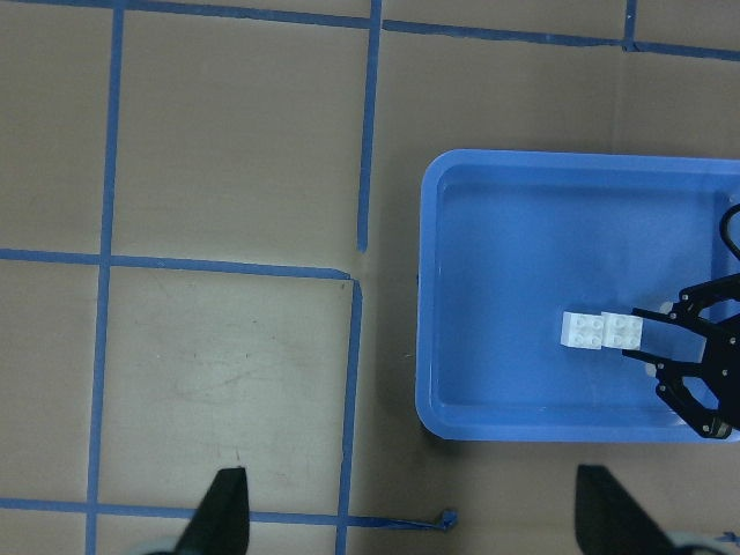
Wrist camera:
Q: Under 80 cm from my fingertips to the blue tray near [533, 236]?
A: yep
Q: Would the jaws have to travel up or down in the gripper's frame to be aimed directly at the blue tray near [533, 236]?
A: up
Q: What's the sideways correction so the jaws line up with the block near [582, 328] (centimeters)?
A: 18.4 cm right
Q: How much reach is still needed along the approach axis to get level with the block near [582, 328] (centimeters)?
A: 34.1 cm
